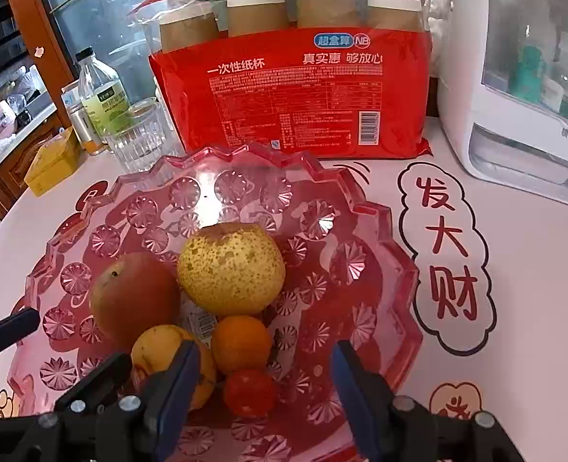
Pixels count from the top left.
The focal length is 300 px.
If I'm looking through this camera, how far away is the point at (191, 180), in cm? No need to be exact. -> 25 cm from the camera.
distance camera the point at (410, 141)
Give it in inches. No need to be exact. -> Close to 12 in.
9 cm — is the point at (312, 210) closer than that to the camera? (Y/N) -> N.
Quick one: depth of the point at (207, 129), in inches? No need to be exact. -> Looks like 12 in.
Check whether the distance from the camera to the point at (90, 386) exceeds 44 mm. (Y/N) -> Y.
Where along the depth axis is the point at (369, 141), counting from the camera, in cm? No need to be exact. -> About 30 cm.
